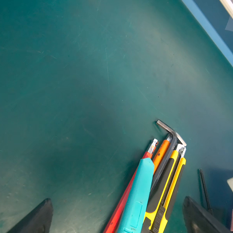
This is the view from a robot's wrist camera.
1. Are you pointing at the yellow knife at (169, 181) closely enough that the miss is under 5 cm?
Nope.
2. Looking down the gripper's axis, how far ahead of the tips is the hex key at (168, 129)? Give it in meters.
0.131 m.
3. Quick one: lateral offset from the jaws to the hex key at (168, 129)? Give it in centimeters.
Right 8.9 cm.
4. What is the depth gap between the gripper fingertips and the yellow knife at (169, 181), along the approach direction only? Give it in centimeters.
7.4 cm.
